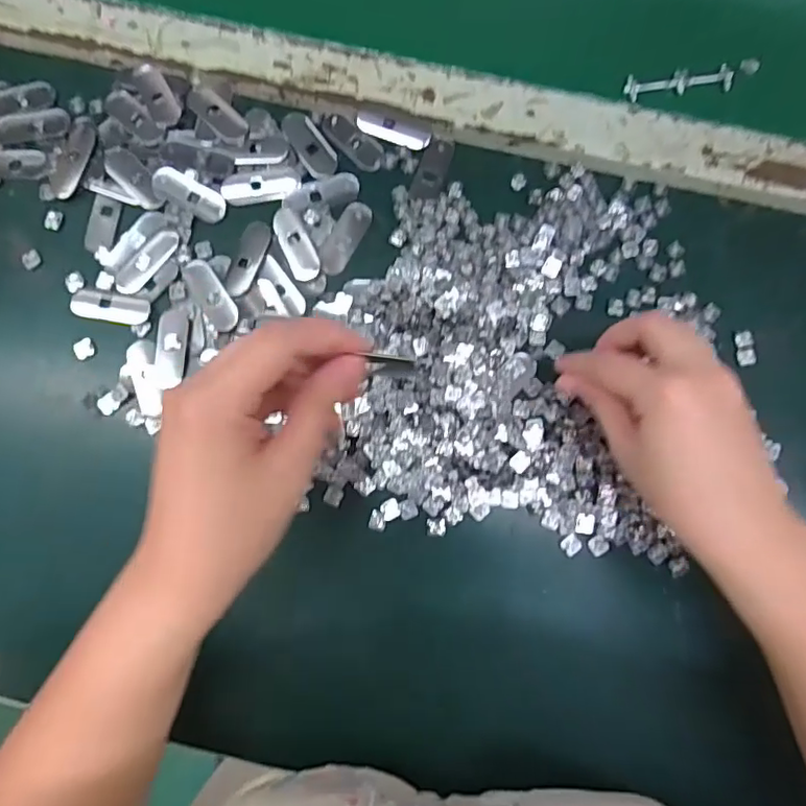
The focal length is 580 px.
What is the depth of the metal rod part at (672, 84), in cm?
39.8
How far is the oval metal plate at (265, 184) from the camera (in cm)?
38.0
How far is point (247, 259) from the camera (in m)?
0.366
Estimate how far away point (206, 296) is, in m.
0.362
